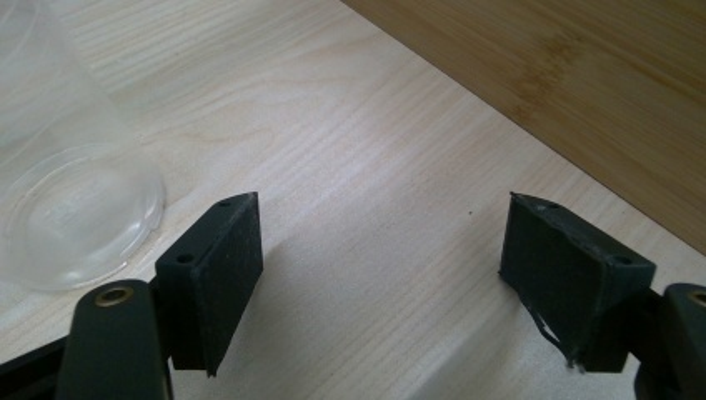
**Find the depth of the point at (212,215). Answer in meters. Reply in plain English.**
The distance from the camera to the point at (212,215) is 0.08 meters.

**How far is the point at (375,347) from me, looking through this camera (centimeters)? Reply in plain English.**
The depth of the point at (375,347) is 9 centimeters.

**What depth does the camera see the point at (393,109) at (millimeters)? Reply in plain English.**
The distance from the camera to the point at (393,109) is 134 millimeters.

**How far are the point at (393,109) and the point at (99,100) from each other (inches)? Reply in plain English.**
The segment joining the point at (393,109) and the point at (99,100) has a length of 4 inches.

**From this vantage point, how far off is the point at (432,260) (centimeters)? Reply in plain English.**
The z-distance from the camera to the point at (432,260) is 11 centimeters.

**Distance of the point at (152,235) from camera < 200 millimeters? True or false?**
True.

